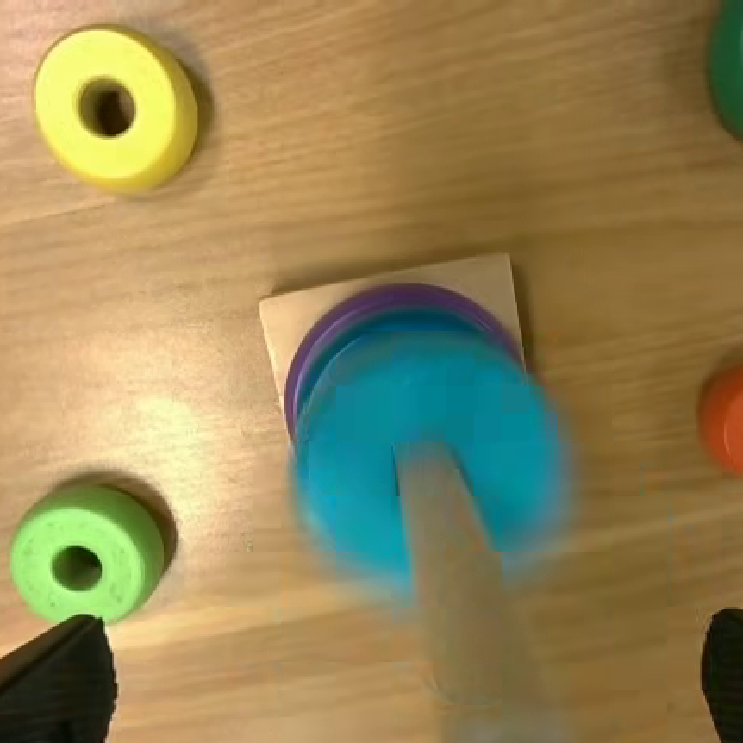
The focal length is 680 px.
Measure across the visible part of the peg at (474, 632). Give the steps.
True span ≈ 1.3 cm
Endpoints: (423, 642), (520, 624)
Span in pixels = √((520 - 423)² + (642 - 624)²) = 99 px
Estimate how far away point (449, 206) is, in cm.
23.3
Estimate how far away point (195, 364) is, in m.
0.24
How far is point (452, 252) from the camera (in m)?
0.24
